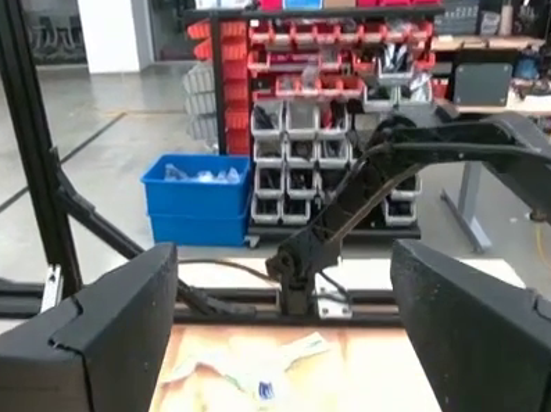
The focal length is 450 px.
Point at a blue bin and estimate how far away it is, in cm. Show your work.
Pixel: (189, 199)
Edges: (145, 186), (249, 186)
Size in pixels = 249 - 145 = 104 px
True size ≈ 54.8 cm
Depth = focal length × true size / size in pixels = 450 × 54.8 / 104 = 237.1 cm
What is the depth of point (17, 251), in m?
2.447
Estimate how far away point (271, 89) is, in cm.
233.3
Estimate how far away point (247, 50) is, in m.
2.290
